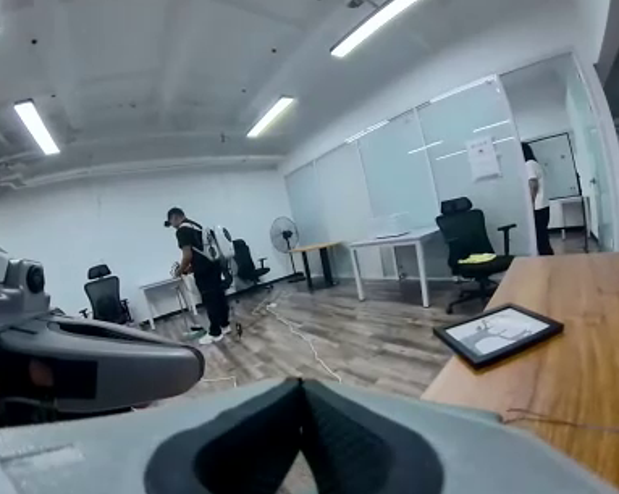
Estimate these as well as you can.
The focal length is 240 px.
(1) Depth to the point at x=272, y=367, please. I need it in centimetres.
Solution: 188.4 cm.
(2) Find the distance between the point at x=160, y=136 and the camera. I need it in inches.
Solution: 142.9 in.
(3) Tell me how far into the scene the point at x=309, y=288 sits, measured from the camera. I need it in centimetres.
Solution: 428.0 cm.
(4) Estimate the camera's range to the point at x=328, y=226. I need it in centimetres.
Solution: 452.1 cm.
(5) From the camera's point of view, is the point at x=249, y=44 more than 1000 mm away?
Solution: Yep.
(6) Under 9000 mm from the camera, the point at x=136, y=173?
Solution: Yep.
